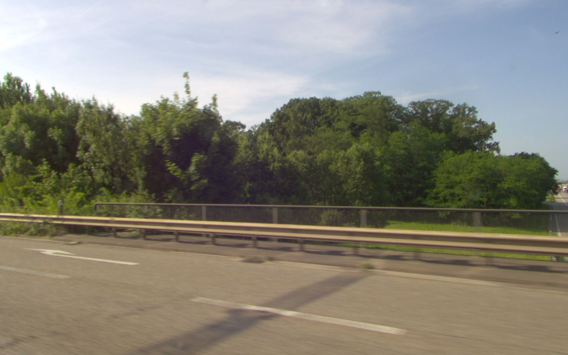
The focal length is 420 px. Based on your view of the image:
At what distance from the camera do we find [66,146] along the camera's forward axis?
71.4 ft

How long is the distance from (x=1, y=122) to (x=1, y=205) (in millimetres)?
6751

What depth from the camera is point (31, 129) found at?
67.3 ft

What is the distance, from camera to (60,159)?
20.3 m

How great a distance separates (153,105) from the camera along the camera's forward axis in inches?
783

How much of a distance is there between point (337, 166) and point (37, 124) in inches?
2044

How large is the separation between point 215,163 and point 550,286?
12833mm

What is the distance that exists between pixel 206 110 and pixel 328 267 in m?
12.0

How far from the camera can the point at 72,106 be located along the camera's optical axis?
22.7 m

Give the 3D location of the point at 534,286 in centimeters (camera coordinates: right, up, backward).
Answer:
(421, -177, -756)

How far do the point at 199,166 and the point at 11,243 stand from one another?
24.4ft

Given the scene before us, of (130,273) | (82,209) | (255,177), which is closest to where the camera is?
(130,273)

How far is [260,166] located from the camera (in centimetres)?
4012

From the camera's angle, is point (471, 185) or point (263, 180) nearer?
point (263, 180)

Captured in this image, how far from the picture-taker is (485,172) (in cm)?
8162

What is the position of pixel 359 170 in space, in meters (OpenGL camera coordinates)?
(11.30, 1.01, -65.91)

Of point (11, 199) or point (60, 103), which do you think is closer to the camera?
point (11, 199)

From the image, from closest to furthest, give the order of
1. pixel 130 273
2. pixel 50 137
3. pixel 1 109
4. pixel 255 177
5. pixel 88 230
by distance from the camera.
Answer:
pixel 130 273 → pixel 88 230 → pixel 50 137 → pixel 1 109 → pixel 255 177

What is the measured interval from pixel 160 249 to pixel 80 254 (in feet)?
6.75

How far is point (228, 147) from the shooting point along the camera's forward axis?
18825 mm

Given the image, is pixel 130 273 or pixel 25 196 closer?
pixel 130 273

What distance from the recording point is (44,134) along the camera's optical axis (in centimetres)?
2079

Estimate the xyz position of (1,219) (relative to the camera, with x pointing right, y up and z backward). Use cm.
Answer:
(-1116, -158, -1570)
